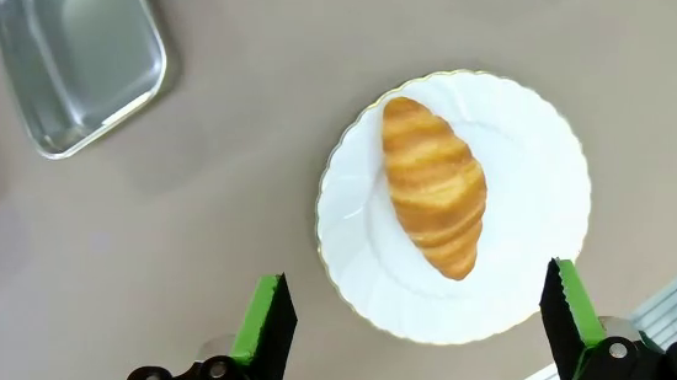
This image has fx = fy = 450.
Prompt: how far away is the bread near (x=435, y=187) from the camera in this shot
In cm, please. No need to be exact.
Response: 29 cm

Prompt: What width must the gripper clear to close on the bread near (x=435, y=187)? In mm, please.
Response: 67 mm

